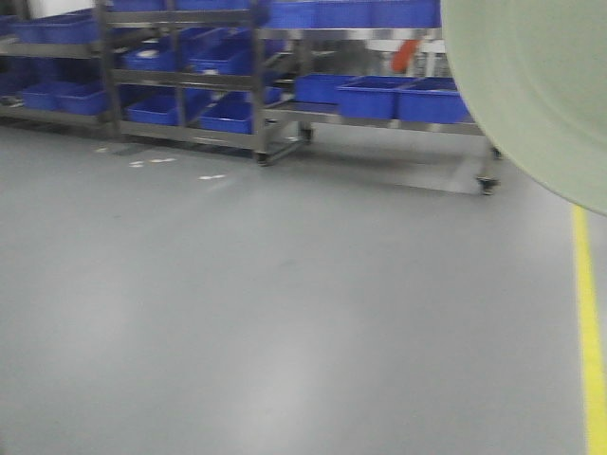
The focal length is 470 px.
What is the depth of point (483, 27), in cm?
24.7
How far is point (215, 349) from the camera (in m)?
1.477
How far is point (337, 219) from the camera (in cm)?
232.2
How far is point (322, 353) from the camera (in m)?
1.460
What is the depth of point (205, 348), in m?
1.479
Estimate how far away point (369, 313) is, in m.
1.630
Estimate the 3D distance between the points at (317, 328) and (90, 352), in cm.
72.7
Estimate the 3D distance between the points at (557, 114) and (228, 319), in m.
1.491
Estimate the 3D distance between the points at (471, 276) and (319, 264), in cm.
62.5
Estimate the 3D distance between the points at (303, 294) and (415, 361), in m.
0.534
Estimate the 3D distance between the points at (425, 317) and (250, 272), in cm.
72.9
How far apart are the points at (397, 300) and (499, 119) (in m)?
1.507
